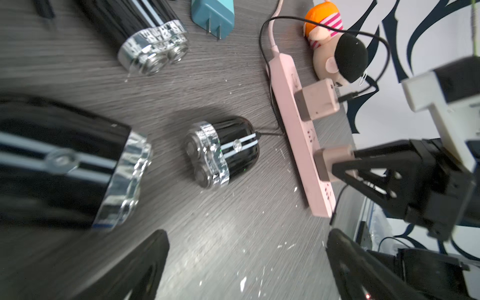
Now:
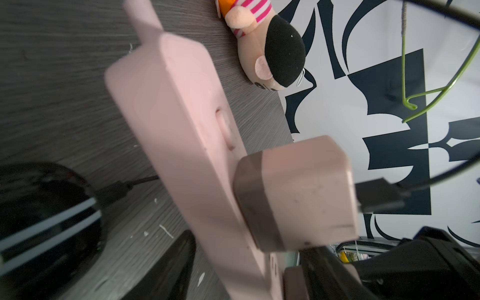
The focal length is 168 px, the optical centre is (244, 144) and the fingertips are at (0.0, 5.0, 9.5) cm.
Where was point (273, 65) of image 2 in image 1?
[339, 62]
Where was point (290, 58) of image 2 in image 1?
[353, 58]
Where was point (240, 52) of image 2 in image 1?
[315, 58]
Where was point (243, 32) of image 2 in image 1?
[319, 44]
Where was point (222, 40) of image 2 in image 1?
[305, 55]
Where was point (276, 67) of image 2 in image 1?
[342, 64]
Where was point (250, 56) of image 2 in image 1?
[322, 59]
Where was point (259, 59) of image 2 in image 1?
[329, 59]
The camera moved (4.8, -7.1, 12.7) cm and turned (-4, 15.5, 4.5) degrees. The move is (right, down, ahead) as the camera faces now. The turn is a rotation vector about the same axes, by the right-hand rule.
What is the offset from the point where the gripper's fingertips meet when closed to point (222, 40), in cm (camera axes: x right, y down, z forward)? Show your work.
Same point in image 1: (305, 55)
Lens distortion: small
Without the rotation = (305, 55) rotated by (4, -15.5, -4.5) degrees = (251, 42)
Disparity in x = 251 - 222 = 29 px
Pixels from centre = 251 - 244 = 7 px
Depth = (focal length · move right - pixels from centre · move ahead) / disparity = (168 · 4.8 - 7 · 12.7) / 29 = (806.4 - 88.9) / 29 = 717.5 / 29 = 24.7 cm
Right of the camera ≈ -3.2 cm
Down from the camera ≈ -14.3 cm
Offset = (right, down, depth) - fingertips = (-3.2, -14.3, 24.7) - (0.0, 5.0, 9.5) = (-3.2, -19.3, 15.2) cm
If I closed now, would that point be between the fingertips? no
